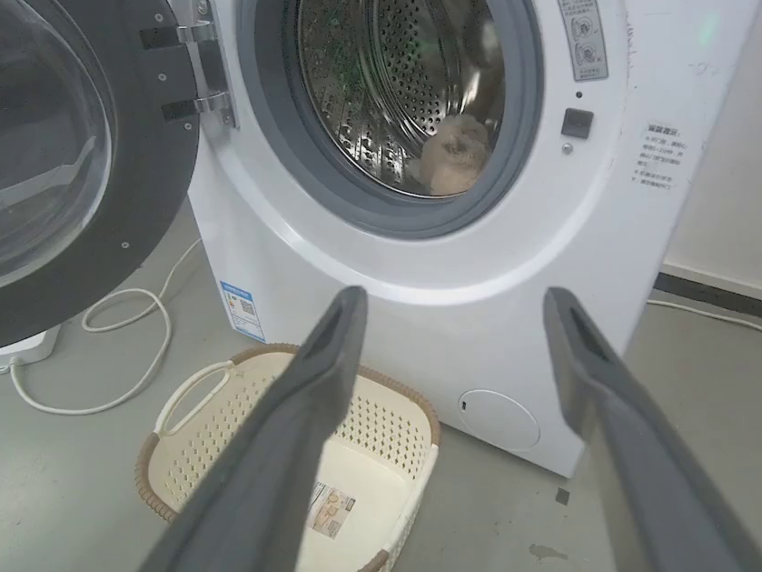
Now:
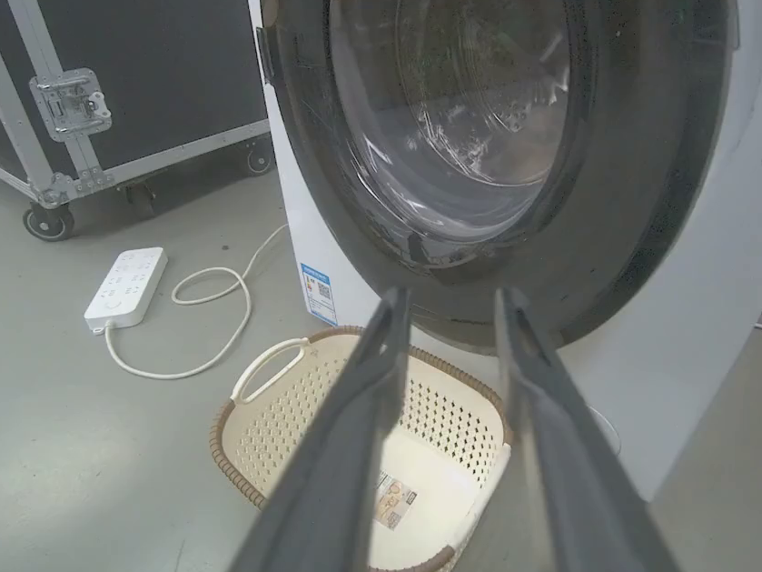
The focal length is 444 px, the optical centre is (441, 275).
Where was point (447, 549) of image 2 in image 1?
[381, 553]
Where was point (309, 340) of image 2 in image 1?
[233, 362]
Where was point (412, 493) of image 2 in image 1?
[351, 500]
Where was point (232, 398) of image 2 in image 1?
[156, 431]
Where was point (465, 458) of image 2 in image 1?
[400, 459]
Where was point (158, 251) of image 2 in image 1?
hidden
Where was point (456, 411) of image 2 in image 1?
[387, 416]
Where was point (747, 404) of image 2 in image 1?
[655, 377]
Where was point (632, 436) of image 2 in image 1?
[550, 422]
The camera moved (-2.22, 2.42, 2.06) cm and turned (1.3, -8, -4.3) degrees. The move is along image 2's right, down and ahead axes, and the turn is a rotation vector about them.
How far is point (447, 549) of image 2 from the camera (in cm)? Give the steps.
Match in image 1: (381, 553)
Lens distortion: small
Without the rotation = (381, 553) rotated by (-1.3, 8, 4.3) degrees = (422, 561)
Disparity in x = 422 - 447 = -25 px
Pixels from centre = 422 - 441 = -19 px
Depth = (focal length · move right - pixels from centre · move ahead) / disparity = (444 · (-2.22) - (-19) · 2.06) / (-25) = (-985.68 - (-39.14)) / (-25) = -946.54 / (-25) = 37.9 cm
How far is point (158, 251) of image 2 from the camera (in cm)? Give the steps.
Match in image 1: hidden, so can't triangulate
Estimated depth ≈ 98.7 cm
